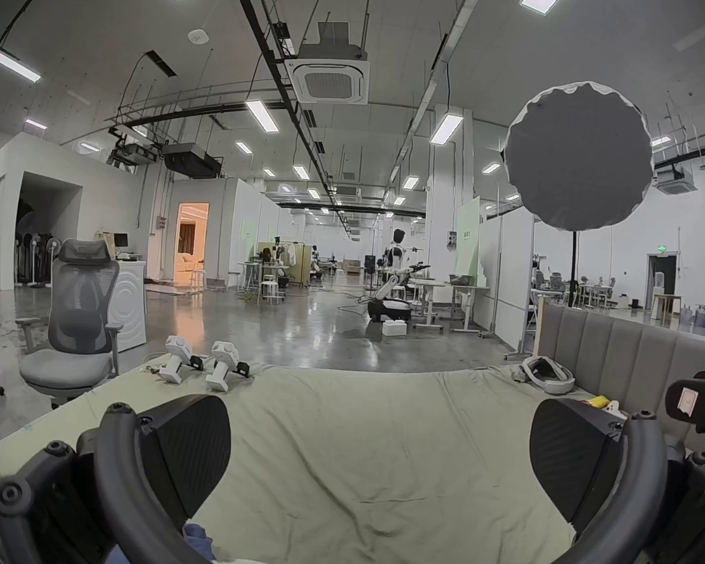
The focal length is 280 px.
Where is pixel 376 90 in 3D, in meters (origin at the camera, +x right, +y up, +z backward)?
(0.462, 4.602, -5.578)

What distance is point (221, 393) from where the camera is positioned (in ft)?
3.006

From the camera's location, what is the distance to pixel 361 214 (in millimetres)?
7638

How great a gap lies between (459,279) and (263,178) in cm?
645.4

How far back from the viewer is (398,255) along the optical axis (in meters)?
4.424

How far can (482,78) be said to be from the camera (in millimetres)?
4377

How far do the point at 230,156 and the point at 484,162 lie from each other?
23.826 feet

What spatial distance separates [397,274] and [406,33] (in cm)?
449.0

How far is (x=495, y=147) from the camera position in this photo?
20.200 feet

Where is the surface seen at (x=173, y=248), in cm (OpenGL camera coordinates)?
(-494.7, 85.8, -662.8)

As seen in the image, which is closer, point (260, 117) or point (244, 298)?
point (260, 117)

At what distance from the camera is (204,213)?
678.3cm

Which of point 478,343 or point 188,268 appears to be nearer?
point 478,343

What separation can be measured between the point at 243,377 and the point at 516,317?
3007 millimetres

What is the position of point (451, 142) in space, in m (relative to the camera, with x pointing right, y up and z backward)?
(2.480, 3.563, -6.138)

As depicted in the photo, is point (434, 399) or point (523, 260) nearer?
point (434, 399)

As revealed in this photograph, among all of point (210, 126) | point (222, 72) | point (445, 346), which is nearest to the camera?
point (445, 346)

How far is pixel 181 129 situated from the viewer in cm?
596.8

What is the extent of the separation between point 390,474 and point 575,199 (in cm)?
149.0

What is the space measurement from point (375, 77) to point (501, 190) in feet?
15.066

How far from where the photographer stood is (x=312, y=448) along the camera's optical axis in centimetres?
66.9

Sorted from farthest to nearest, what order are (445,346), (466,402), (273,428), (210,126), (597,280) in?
(597,280)
(210,126)
(445,346)
(466,402)
(273,428)

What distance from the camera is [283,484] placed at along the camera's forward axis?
0.515 metres
